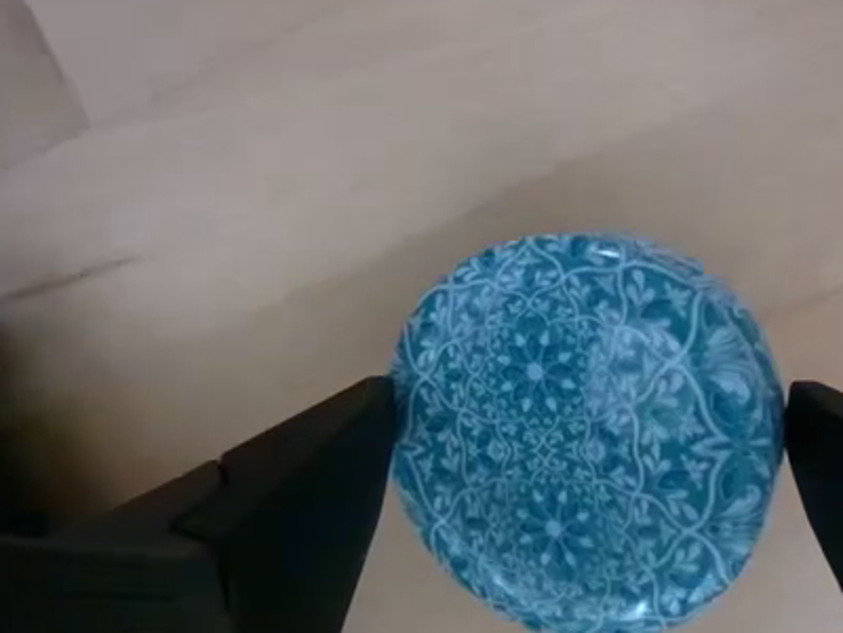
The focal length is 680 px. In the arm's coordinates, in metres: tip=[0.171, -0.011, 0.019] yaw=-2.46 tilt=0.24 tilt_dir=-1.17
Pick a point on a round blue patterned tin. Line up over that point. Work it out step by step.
Round blue patterned tin: pixel (586, 456)
Spot straight below the gripper: (587, 408)
Error right in the picture ≈ -0.002 m
Error up in the picture ≈ -0.005 m
Picture right, in the arm's axes = (cos(yaw), sin(yaw)) = (cos(-2.46), sin(-2.46)) = (-0.777, -0.630)
Picture up, in the arm's axes = (-sin(yaw), cos(yaw)) = (0.630, -0.777)
Move = error right * picture right + error up * picture up = -0.002 * (-0.777, -0.630) + (-0.005) * (0.630, -0.777) = (-0.002, 0.005) m
New position = tip + move = (0.171, -0.011) + (-0.002, 0.005) = (0.169, -0.006) m
Distance to move = sqrt((-0.002)^2 + 0.005^2) = 0.005 m
Lined up before moving (within 0.02 m)? 0.005 < 0.02, so yes
